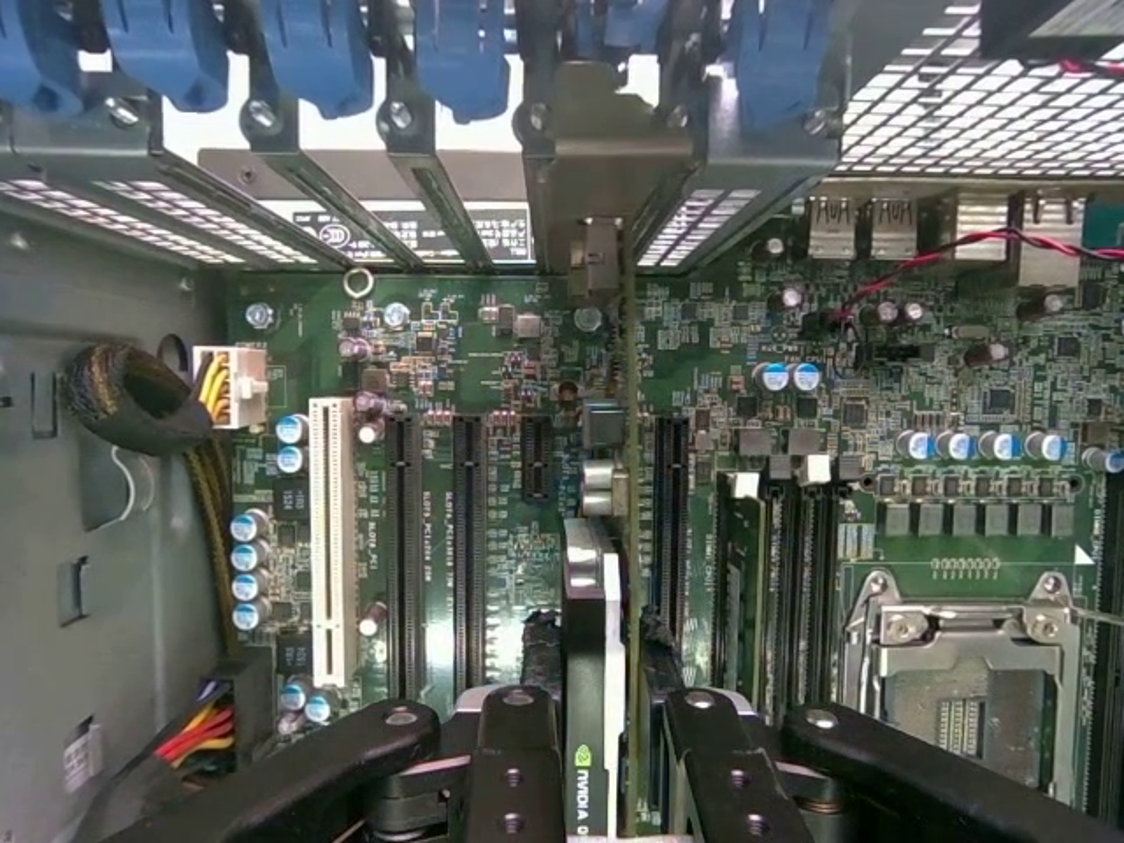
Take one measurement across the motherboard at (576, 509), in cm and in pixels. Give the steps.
Real span ~ 27.3 cm
Endpoints: (236, 494), (1104, 534)
Apparent span = sqrt((1104 - 236)**2 + (534 - 494)**2) = 869 px
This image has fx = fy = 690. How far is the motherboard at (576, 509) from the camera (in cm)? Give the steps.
Depth = focal length * real span / apparent span = 690 * 27.3 / 869 = 21.7 cm
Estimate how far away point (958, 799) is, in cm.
7.8
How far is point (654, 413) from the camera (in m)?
0.21
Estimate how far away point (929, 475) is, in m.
0.21
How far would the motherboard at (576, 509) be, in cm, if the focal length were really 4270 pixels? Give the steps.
Depth = focal length * real span / apparent span = 4270 * 27.3 / 869 = 134.1 cm
